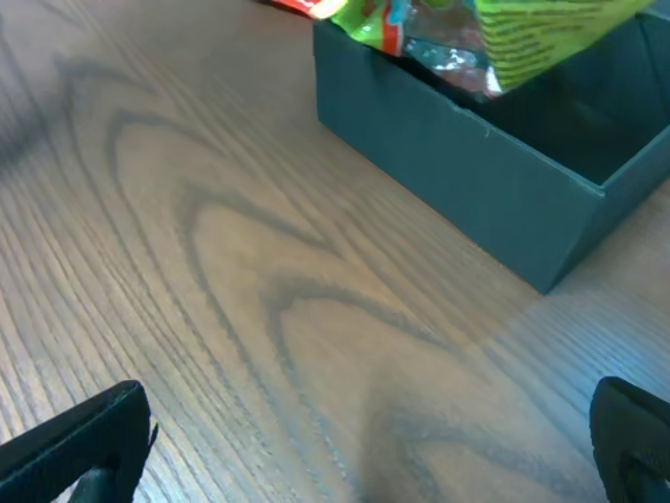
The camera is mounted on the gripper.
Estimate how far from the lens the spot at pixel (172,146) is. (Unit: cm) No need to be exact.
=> 33
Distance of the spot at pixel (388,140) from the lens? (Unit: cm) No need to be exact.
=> 28
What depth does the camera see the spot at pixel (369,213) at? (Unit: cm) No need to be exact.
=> 29
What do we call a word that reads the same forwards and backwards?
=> A word that reads the same in both directions is called a palindrome.
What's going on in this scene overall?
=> A wrist or gripper camera is looking down at a brown surface with bold wood grain. A dark, open-topped box stands at the upper right with bright green and red packaging in or over it, and two black gripper fingers show at the bottom corners.
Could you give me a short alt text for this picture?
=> A dark open box holding shiny, colourful packaging sits on a wood-grain surface, with black gripper tips at the lower corners.
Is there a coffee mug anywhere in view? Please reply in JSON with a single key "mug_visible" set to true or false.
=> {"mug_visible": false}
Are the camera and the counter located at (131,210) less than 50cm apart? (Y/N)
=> Y
